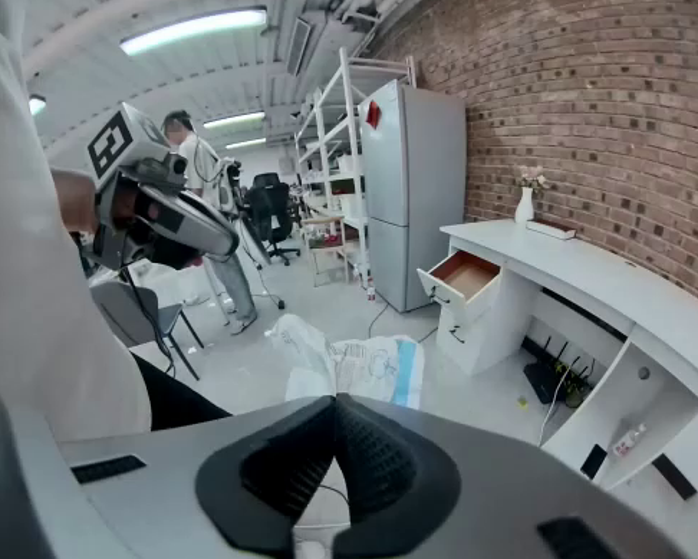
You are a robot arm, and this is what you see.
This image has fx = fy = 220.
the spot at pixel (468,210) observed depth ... 1.58 m
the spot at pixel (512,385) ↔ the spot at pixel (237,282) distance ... 2.01 m
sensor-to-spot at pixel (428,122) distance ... 1.18 m
